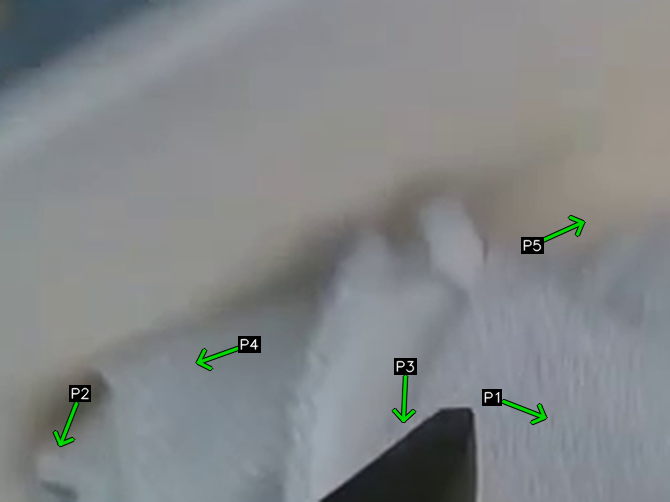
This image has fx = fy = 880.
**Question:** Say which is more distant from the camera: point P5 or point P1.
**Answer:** Point P5.

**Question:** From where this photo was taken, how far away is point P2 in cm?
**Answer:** 29.5 cm.

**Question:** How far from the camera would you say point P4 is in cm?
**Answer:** 27.9 cm.

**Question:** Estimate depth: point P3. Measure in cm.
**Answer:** 25.6 cm.

